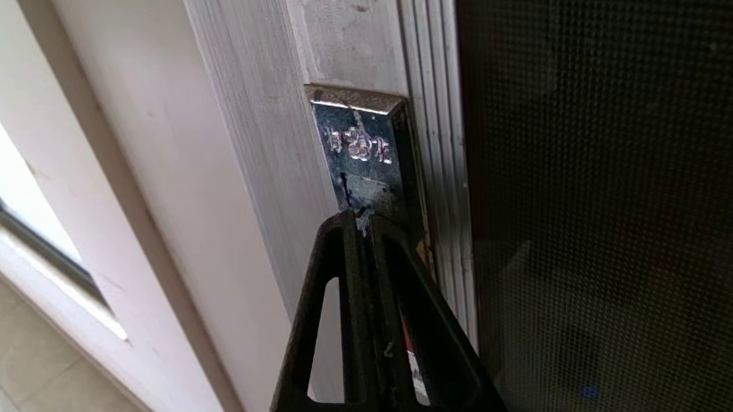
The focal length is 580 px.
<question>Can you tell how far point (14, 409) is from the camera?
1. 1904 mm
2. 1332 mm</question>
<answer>1</answer>
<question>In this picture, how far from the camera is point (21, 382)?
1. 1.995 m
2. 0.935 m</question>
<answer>1</answer>
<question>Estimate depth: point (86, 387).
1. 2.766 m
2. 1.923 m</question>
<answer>2</answer>
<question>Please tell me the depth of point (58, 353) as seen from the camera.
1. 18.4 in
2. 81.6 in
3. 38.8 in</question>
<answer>2</answer>
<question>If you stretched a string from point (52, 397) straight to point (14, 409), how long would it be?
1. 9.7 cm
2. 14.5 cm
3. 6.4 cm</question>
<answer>2</answer>
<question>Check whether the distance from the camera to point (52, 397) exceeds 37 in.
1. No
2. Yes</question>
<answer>2</answer>
